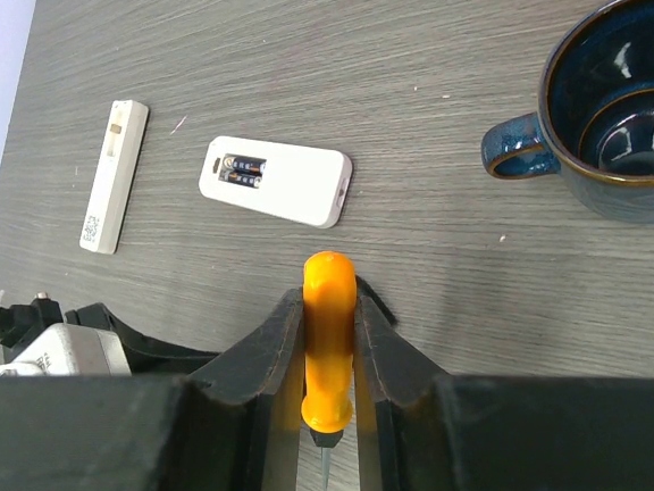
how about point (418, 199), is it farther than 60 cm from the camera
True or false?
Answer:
False.
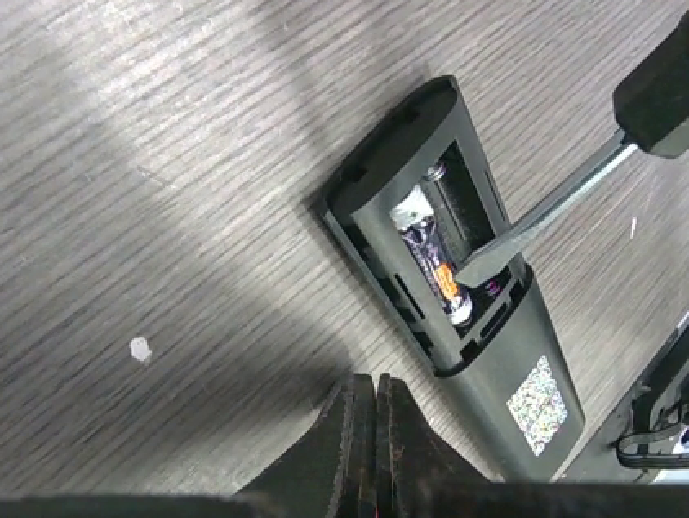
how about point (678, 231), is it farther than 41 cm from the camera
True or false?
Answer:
False.
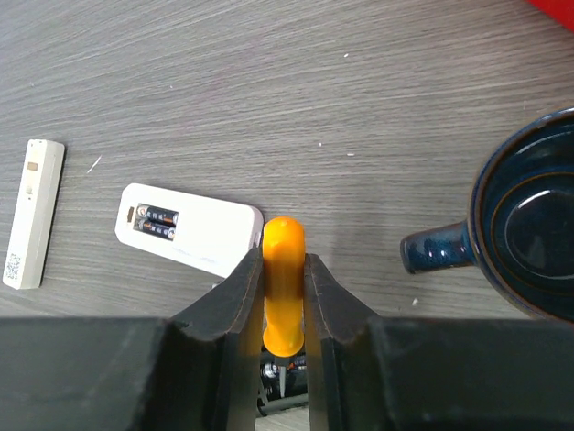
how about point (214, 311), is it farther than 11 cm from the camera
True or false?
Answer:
False.
